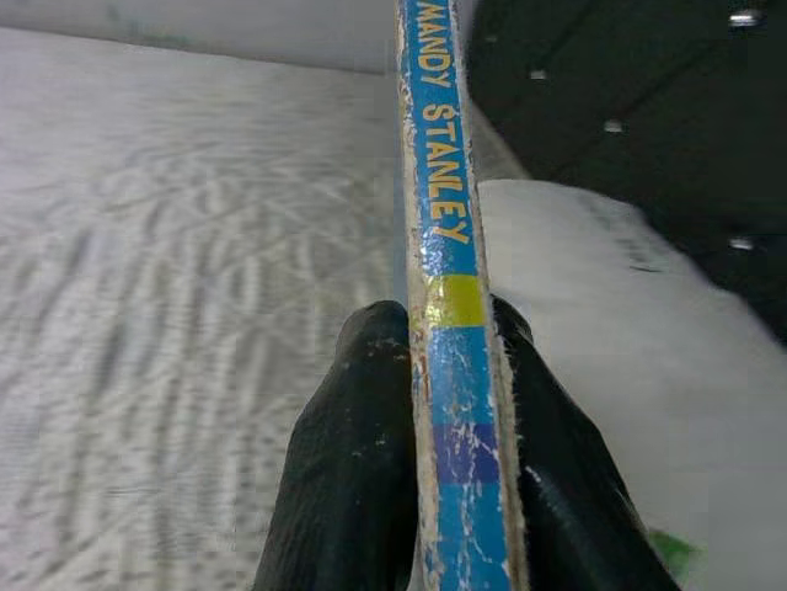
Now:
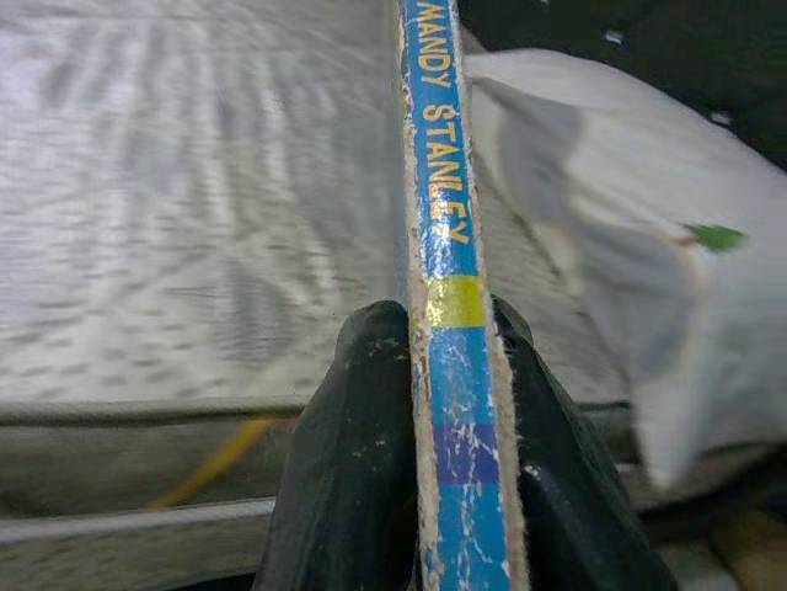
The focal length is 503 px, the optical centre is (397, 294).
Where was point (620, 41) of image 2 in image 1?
[618, 130]
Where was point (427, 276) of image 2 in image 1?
moved
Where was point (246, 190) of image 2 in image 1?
[94, 477]
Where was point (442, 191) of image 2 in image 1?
moved
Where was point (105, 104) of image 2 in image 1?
out of view
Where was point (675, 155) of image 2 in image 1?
[620, 385]
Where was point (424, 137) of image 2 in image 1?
moved
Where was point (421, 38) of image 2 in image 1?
moved
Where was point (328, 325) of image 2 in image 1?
out of view
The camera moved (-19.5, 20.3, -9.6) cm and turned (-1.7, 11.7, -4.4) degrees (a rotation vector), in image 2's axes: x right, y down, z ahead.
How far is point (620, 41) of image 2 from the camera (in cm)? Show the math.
Same point in image 1: (618, 130)
Lens distortion: small
Without the rotation = (618, 130) rotated by (1.7, -11.7, 4.4) degrees = (517, 138)
Parallax in x = 517 − 620 = -103 px
Pixels from centre = 517 − 397 = 120 px
Depth = (focal length × move right − pixels from centre × move ahead) / parallax = (503 × (-19.5) − 120 × (-9.6)) / (-103) = (-9808.5 − (-1152)) / (-103) = -8656.5 / (-103) = 84.0 cm
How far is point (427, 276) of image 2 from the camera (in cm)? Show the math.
Same point in image 1: it moved, so can't triangulate
Depth by eye ≈ 6.6 cm
